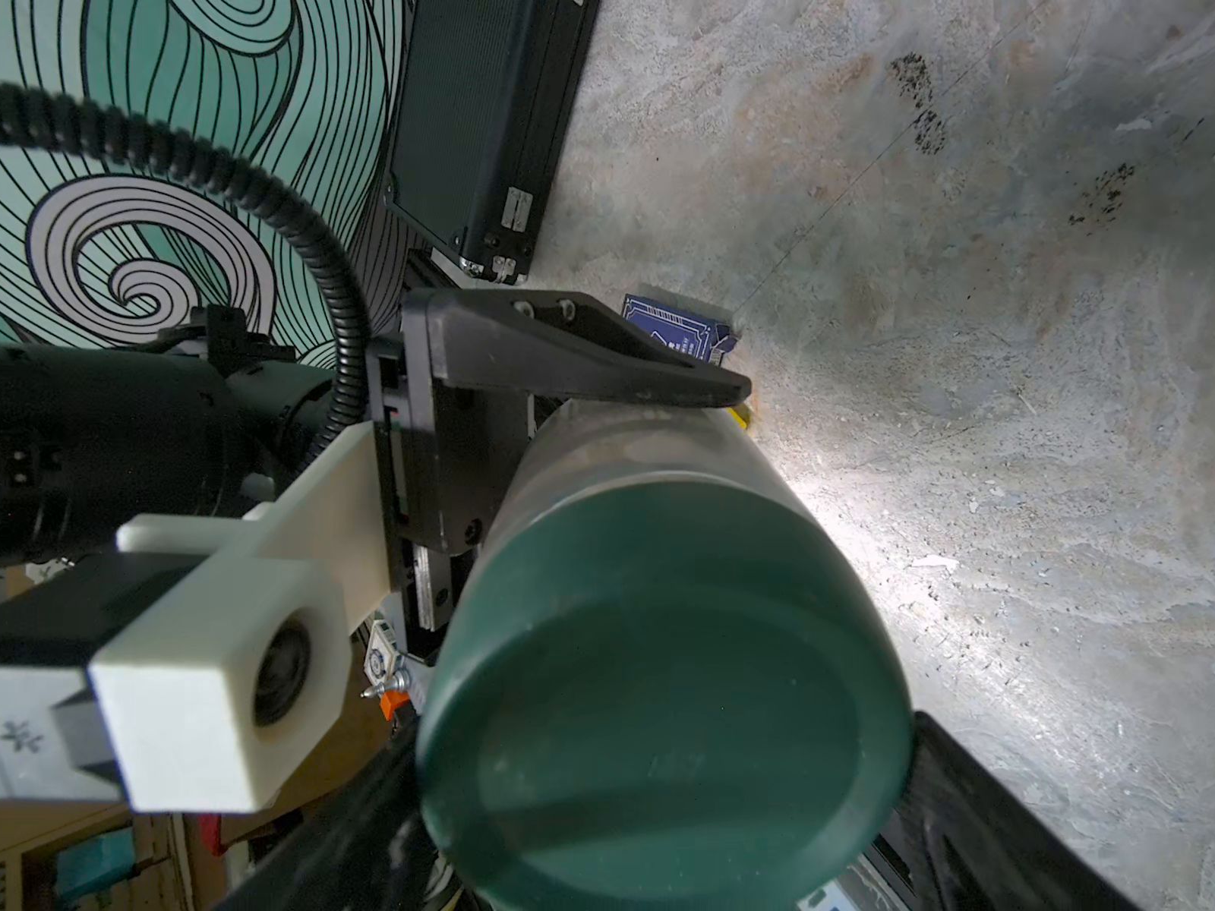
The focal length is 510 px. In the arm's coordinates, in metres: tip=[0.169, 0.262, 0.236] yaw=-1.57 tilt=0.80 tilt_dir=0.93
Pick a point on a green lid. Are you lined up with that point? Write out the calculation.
Green lid: pixel (667, 710)
Going straight down, the gripper lands at: (662, 741)
Error right in the image ≈ 0.014 m
Error up in the image ≈ 0.016 m
Image right, in the arm's axes = (cos(yaw), sin(yaw)) = (cos(-1.57), sin(-1.57)) = (0.001, -1.000)
Image up, in the arm's axes = (-sin(yaw), cos(yaw)) = (1.000, 0.001)
Move = error right × image right + error up × image up = 0.014 × (0.001, -1.000) + 0.016 × (1.000, 0.001) = (0.016, -0.014) m
New position = tip + move = (0.169, 0.262) + (0.016, -0.014) = (0.185, 0.248) m
Length of the move = √(0.016² + (-0.014)²) = 0.021 m
Lined up (within 0.02 m)? 0.021 ≥ 0.02, so no
